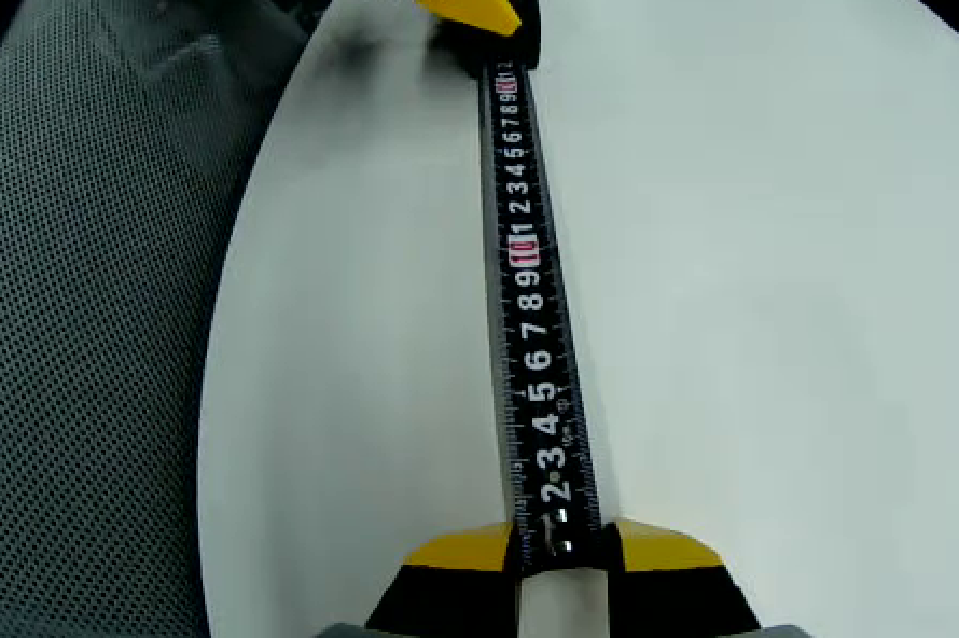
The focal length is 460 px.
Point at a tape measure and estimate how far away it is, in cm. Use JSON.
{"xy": [544, 438], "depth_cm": 12.4}
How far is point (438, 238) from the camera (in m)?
0.176
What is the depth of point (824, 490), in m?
0.123
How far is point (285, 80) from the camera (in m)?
0.263
